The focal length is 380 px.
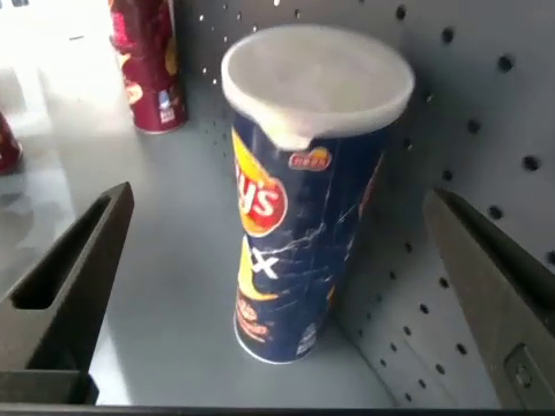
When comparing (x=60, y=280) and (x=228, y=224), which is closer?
(x=60, y=280)

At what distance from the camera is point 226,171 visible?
398 mm

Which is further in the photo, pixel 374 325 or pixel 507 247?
pixel 374 325

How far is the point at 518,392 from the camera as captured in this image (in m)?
0.082

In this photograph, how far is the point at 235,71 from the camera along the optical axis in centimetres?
13.7

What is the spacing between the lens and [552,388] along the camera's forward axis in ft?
0.241

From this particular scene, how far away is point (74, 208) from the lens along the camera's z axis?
1.164 ft

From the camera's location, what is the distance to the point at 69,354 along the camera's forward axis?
7.7 centimetres

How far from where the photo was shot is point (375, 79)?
0.139m

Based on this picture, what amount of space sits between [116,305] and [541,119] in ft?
0.955

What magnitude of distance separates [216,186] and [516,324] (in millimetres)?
329

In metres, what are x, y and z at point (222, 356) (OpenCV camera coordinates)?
(-0.041, 0.109, 0.275)

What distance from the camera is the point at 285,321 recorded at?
0.737 ft

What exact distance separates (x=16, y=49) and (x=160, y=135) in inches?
13.50

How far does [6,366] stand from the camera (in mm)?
62

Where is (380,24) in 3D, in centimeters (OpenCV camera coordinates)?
(4.6, -8.2, 17.2)

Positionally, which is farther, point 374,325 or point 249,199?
point 374,325

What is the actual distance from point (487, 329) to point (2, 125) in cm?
44.3

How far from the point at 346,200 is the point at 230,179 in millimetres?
249

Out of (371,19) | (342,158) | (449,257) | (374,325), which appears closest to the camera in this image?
(449,257)

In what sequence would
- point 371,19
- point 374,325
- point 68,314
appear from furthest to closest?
point 374,325 → point 371,19 → point 68,314

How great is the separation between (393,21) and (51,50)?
59.4 centimetres

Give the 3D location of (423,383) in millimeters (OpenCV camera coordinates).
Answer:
(88, 106, 233)
